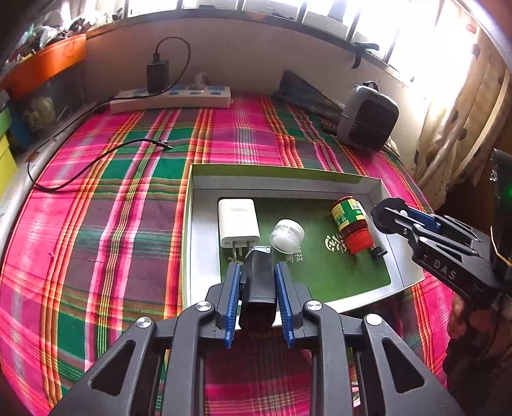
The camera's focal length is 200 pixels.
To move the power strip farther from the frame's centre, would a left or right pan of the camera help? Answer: right
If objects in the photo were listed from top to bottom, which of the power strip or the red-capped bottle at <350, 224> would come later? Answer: the red-capped bottle
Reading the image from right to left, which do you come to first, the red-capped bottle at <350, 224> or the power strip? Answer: the red-capped bottle
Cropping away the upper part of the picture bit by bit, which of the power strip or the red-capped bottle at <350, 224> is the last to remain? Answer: the red-capped bottle
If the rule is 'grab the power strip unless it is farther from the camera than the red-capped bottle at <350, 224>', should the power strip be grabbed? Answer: no
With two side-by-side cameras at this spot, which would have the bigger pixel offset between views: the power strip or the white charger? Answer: the white charger
